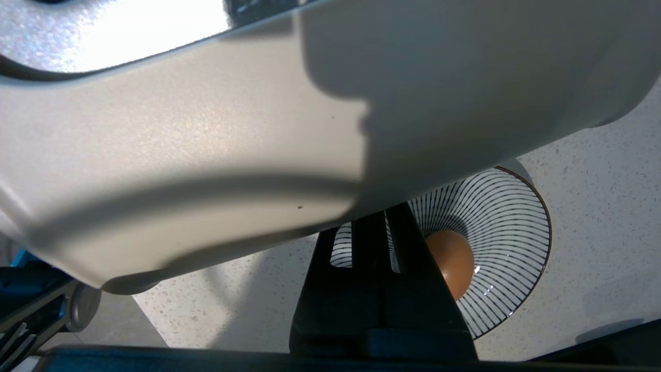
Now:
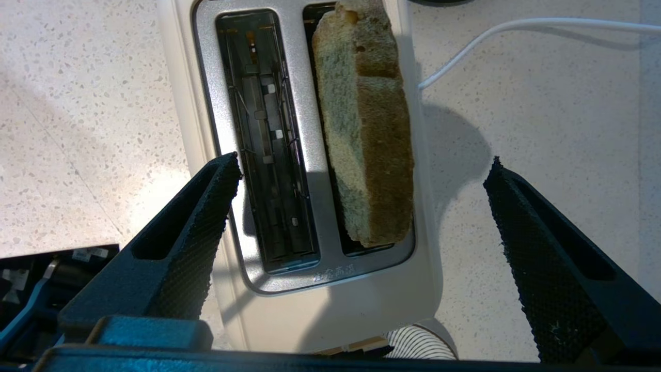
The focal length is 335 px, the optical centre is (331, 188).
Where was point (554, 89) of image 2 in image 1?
out of view
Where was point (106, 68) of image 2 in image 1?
out of view
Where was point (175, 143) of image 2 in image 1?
out of view
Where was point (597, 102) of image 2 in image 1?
out of view
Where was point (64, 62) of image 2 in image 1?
out of view
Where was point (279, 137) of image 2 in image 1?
out of view
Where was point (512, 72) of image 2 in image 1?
out of view
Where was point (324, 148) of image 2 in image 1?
out of view
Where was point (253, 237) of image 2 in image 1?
out of view
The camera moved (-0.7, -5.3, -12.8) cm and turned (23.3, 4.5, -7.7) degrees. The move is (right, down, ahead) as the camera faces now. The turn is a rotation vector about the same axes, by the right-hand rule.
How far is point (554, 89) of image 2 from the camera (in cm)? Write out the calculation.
In image 1: out of view, so can't triangulate
Depth ≈ 35.7 cm
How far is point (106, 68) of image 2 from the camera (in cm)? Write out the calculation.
In image 1: out of view, so can't triangulate
Depth ≈ 28.6 cm
